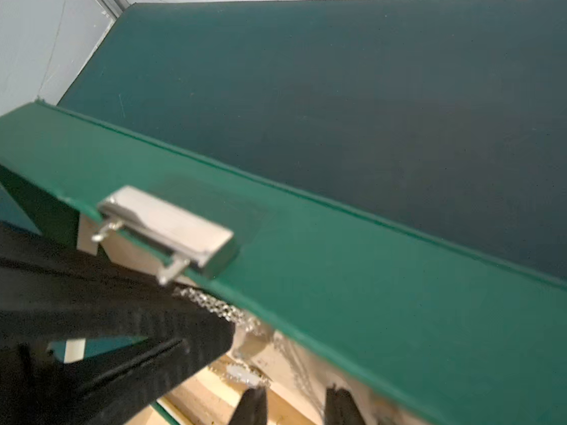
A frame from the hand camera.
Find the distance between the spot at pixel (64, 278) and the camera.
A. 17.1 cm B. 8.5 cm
B
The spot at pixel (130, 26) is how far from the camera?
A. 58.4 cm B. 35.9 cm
A
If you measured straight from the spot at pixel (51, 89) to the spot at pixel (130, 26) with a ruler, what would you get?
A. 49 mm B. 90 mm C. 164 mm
C
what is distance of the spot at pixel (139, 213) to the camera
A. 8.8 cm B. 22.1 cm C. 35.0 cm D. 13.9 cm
A
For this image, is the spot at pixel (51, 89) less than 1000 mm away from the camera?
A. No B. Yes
B
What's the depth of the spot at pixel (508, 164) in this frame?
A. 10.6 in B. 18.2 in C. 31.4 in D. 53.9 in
A
